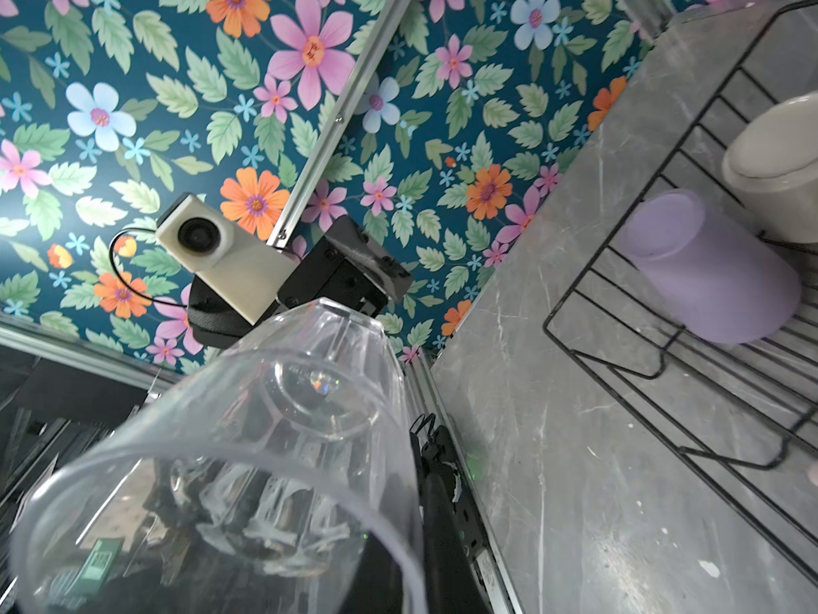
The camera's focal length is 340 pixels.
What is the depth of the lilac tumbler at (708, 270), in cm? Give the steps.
True size ~ 15.5 cm
Opposite edges: (636, 209), (777, 329)
Apparent size = sqrt((777 - 636)**2 + (329 - 209)**2) = 185 px
Distance = focal length * true size / apparent size = 340 * 15.5 / 185 = 28.5 cm
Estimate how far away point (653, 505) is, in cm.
32.8
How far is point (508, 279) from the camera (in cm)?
64.1
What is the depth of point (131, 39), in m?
0.500
